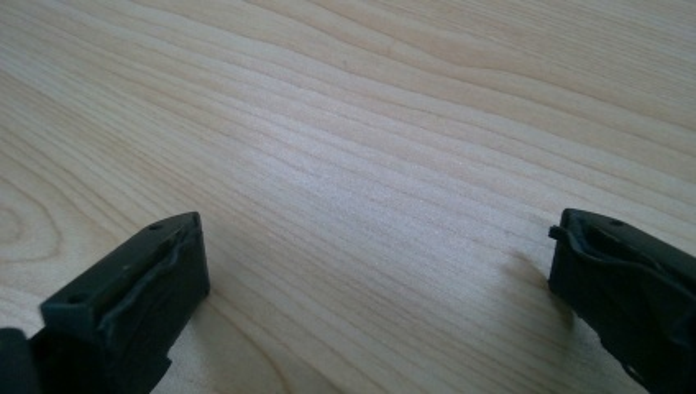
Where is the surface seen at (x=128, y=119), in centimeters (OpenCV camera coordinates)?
(-8.2, -2.9, 13.3)

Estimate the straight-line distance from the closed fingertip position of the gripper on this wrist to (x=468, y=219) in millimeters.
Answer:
30

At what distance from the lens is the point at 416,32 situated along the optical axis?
0.15 metres

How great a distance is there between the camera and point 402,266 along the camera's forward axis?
0.11 metres

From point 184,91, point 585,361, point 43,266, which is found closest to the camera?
point 585,361

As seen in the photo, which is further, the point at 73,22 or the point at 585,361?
the point at 73,22

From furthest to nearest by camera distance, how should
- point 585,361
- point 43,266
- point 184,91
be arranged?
1. point 184,91
2. point 43,266
3. point 585,361

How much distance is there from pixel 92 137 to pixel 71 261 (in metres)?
0.05

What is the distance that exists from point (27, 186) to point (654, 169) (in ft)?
0.69

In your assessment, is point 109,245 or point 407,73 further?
point 407,73

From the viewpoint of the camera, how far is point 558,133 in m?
0.13

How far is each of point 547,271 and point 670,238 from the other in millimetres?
41

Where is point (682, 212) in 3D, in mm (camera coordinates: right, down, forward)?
(106, 5, 113)

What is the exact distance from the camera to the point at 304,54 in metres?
0.15

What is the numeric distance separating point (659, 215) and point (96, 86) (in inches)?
8.12

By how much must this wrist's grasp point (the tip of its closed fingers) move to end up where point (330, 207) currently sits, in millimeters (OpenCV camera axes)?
(-14, -3, 5)

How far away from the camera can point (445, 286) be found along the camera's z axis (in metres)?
0.10

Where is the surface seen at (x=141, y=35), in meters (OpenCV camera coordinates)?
(-0.087, -0.068, 0.149)

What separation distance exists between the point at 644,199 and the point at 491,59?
0.244ft

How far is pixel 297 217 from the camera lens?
115 millimetres

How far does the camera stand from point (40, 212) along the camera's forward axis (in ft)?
0.38

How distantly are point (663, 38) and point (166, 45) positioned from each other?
210 millimetres

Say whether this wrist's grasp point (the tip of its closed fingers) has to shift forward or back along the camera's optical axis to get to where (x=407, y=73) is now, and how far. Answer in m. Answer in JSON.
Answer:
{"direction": "forward", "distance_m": 0.028}

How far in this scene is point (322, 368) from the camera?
0.319ft

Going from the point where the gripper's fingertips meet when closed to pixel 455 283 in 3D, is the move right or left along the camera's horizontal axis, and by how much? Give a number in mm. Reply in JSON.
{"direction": "right", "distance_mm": 23}

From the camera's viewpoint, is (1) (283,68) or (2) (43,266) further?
(1) (283,68)

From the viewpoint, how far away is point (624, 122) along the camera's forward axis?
0.13 meters
